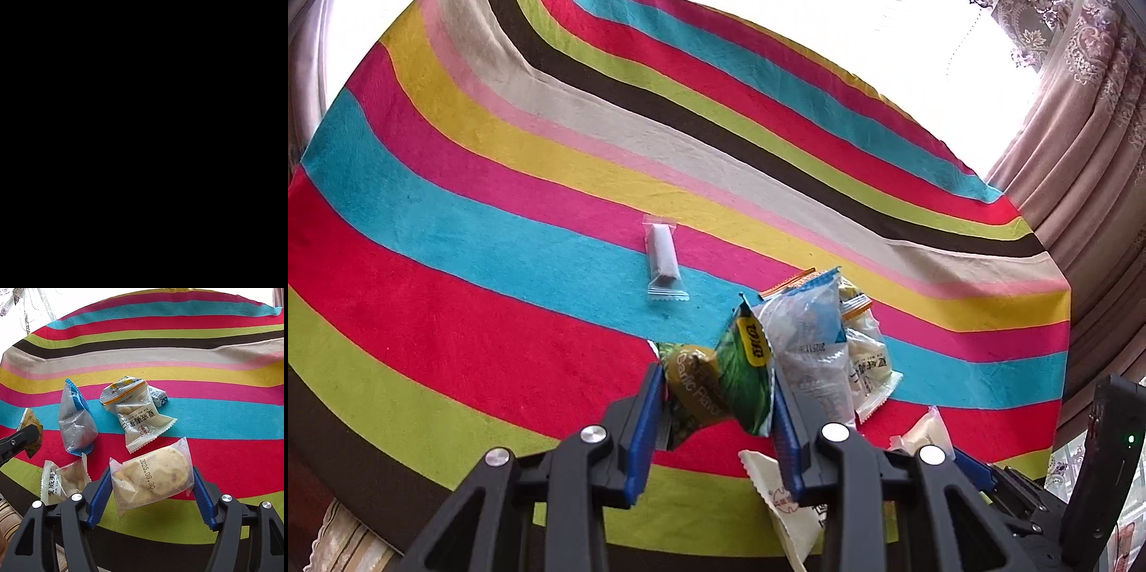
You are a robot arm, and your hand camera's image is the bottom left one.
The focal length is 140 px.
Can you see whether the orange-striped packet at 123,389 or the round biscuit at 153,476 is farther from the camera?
the orange-striped packet

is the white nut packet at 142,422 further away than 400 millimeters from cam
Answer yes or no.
no

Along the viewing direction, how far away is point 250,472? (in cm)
11.6 centimeters

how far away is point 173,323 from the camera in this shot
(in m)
0.317 meters

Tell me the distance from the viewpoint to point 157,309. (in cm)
32.8 centimeters

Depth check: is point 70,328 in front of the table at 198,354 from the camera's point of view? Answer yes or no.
no

